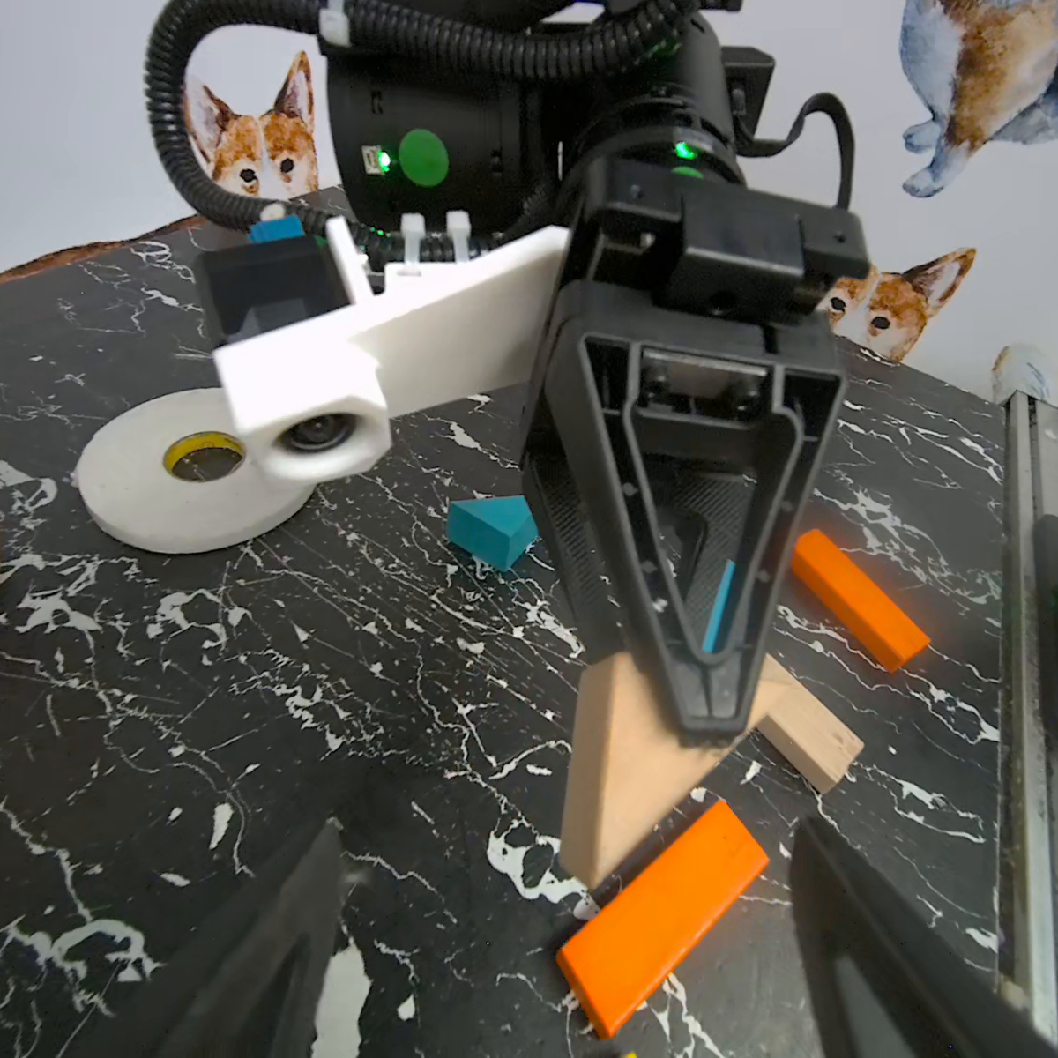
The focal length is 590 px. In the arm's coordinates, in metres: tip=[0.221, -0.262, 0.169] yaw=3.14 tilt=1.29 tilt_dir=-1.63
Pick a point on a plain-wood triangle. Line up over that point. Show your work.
Plain-wood triangle: pixel (627, 759)
Going straight down, the gripper lands at: (489, 1026)
Gap right in the picture ≈ 0.012 m
Gap up in the picture ≈ 0.017 m
Picture right, in the arm's axes = (cos(yaw), sin(yaw)) = (cos(3.14), sin(3.14)) = (-1.000, 0.002)
Picture up, in the arm's axes = (-sin(yaw), cos(yaw)) = (-0.002, -1.000)
Move = gap right × picture right + gap up × picture up = 0.012 × (-1.000, 0.002) + 0.017 × (-0.002, -1.000) = (-0.012, -0.017) m
Goal = tip + move = (0.221, -0.262) + (-0.012, -0.017) = (0.209, -0.279) m
Length of the move = √((-0.012)² + (-0.017)²) = 0.021 m
Lined up before moving (within 0.02 m)? 0.021 ≥ 0.02, so no
